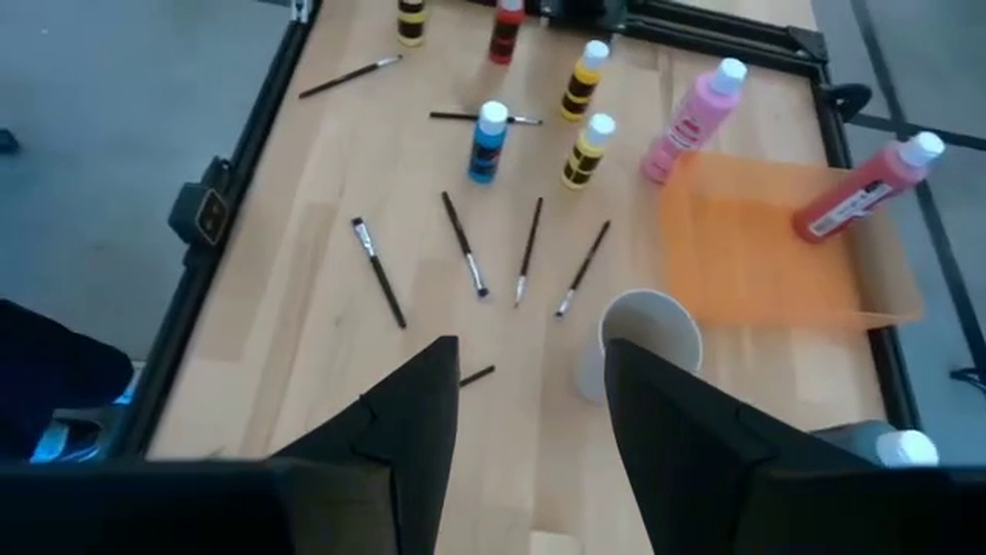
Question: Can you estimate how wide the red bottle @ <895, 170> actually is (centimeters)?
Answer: 4.5

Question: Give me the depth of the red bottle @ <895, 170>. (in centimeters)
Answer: 50.1

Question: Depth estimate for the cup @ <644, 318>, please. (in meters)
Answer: 0.438

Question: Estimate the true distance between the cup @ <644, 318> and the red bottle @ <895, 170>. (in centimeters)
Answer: 31.6

